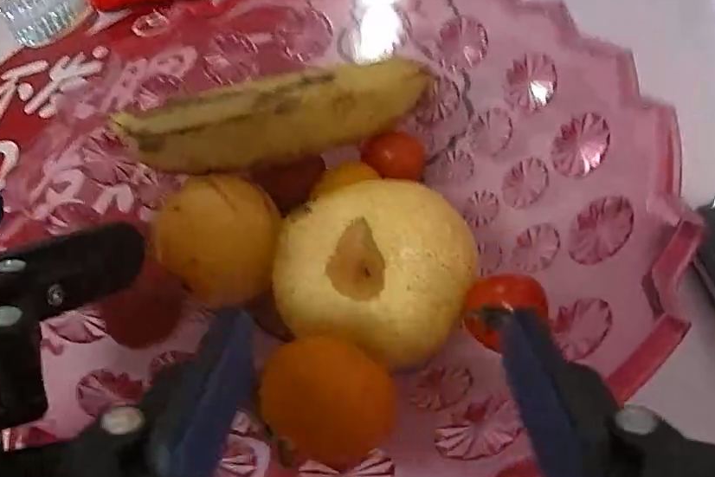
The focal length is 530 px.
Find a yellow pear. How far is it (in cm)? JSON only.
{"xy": [376, 259], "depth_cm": 16.7}
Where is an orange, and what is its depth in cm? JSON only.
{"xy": [328, 397], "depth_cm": 13.9}
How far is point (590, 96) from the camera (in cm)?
21.1
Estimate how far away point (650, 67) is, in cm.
30.3
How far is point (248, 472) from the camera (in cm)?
17.9
